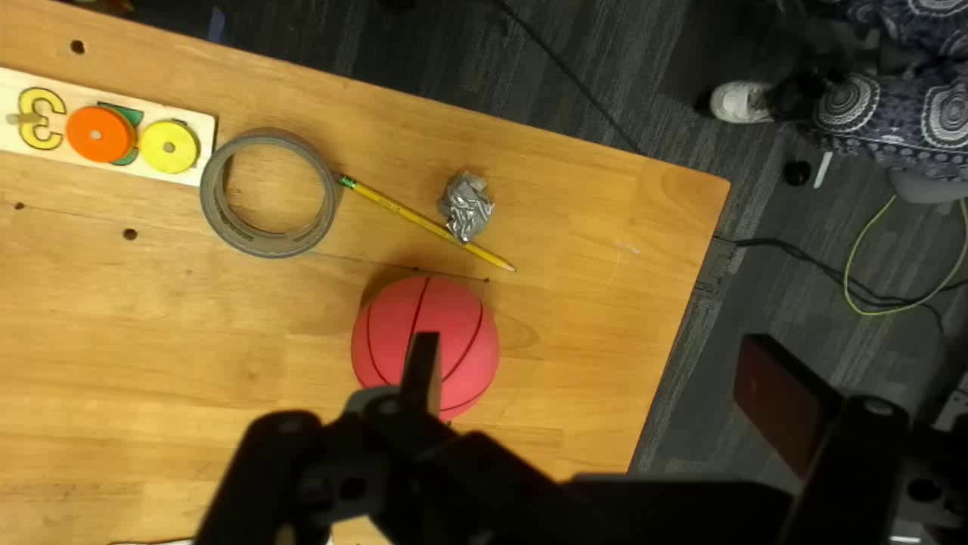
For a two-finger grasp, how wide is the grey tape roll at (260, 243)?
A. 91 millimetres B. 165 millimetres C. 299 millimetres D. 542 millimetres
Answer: A
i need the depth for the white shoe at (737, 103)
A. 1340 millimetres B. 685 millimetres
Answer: A
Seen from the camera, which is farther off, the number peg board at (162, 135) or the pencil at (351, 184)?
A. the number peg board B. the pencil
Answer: B
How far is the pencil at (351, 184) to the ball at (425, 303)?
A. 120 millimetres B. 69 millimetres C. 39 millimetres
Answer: A
